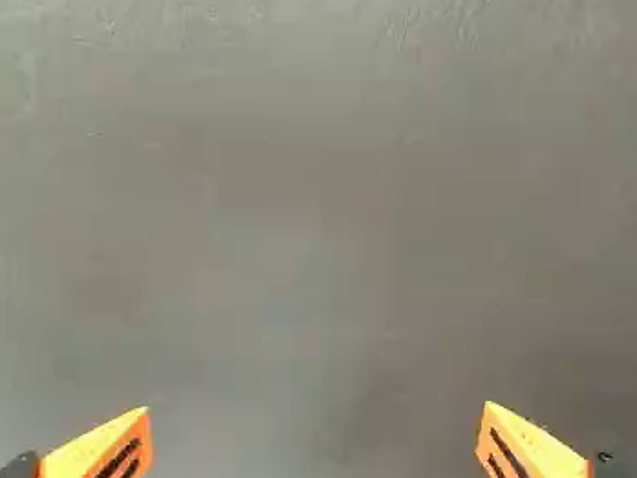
Query: Which is nearer in depth, the spot at [381, 92] or the spot at [390, 420]? Return JSON.
Result: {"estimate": "spot at [381, 92]"}
Query: Which is nearer in depth, the spot at [520, 359] or the spot at [196, 359]? Return JSON.
Result: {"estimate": "spot at [196, 359]"}
Query: Which is nearer in depth, the spot at [99, 306] or the spot at [553, 383]? Return JSON.
Result: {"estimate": "spot at [99, 306]"}
Query: Compute the depth of the spot at [277, 171] in camera coordinates. (Unit: cm) Return JSON.
Result: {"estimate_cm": 18.8}
